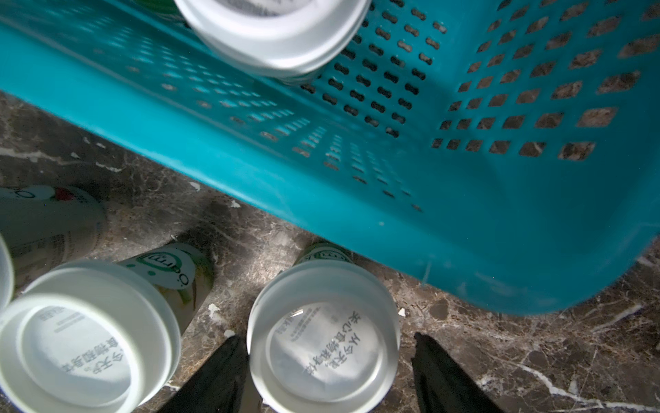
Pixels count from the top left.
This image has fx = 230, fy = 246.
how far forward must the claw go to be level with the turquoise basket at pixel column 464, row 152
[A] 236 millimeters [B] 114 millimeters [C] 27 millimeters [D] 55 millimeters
D
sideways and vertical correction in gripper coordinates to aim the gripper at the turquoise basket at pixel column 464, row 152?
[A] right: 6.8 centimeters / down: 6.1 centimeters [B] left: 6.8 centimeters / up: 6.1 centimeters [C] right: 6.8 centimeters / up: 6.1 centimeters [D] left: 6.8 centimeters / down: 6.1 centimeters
C
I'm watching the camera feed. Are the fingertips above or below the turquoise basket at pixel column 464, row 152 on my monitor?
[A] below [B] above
A
